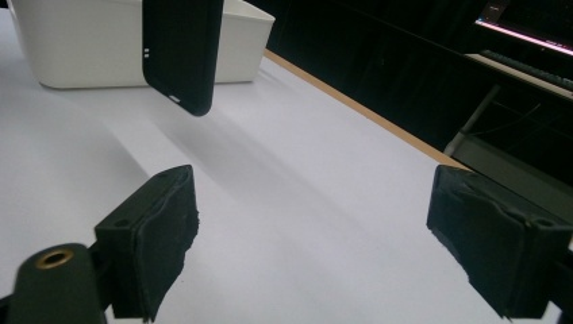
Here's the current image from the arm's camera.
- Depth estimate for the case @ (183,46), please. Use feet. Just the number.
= 0.6
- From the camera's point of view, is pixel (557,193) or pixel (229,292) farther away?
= pixel (557,193)
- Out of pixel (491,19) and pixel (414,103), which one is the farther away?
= pixel (414,103)
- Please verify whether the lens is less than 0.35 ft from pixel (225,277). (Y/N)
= N
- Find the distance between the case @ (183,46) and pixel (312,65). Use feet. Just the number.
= 5.1
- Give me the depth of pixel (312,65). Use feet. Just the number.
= 5.4
